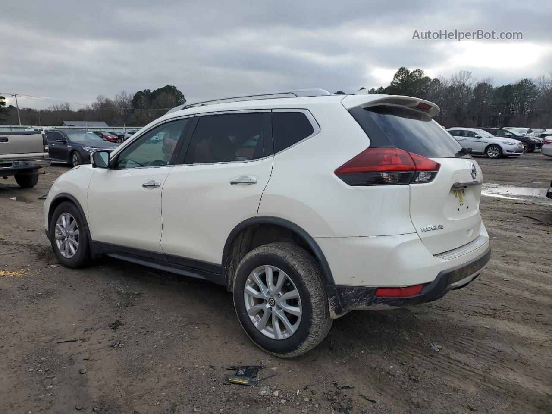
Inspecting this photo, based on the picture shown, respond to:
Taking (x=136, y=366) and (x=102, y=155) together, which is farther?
(x=102, y=155)

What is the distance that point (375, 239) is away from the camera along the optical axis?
2.56 metres

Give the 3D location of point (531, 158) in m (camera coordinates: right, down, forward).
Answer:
(13.85, -2.62, 22.78)

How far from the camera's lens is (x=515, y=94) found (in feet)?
230

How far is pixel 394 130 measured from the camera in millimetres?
2842

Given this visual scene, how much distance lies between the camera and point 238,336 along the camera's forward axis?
3.37 meters

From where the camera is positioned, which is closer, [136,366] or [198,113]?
[136,366]

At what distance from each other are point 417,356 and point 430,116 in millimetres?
1936

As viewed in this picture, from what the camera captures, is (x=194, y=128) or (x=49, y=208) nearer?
(x=194, y=128)

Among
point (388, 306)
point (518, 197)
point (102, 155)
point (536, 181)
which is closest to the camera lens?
point (388, 306)

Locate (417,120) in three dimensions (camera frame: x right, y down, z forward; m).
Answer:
(1.07, -0.65, 3.19)

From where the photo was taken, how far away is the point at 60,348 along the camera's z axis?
3.16 meters

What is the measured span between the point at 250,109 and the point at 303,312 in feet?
5.44

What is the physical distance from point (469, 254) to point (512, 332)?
3.32ft

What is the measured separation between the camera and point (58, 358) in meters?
3.02

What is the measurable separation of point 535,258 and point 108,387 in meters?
5.10

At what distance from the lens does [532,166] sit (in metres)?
18.0

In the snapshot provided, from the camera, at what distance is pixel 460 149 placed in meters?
3.33

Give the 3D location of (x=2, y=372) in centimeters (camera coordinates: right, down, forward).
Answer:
(-183, 111, 283)

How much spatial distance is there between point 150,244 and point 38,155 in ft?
28.6

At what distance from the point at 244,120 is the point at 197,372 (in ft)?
6.37

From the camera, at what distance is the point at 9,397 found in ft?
8.44

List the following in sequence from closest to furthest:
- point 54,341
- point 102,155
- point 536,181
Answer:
point 54,341 → point 102,155 → point 536,181
